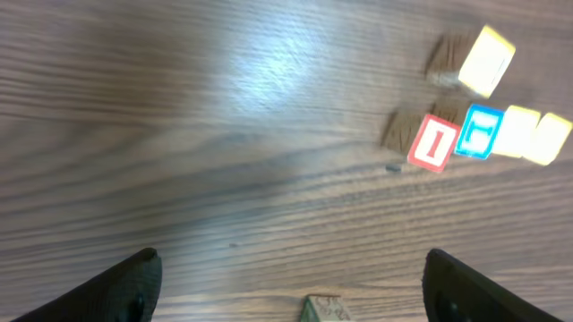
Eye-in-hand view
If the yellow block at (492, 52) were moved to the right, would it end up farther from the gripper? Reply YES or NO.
YES
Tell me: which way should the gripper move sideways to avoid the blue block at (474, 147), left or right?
Left
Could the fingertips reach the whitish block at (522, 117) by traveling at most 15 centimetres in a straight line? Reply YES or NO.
NO
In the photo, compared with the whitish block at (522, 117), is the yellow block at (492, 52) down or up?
Up
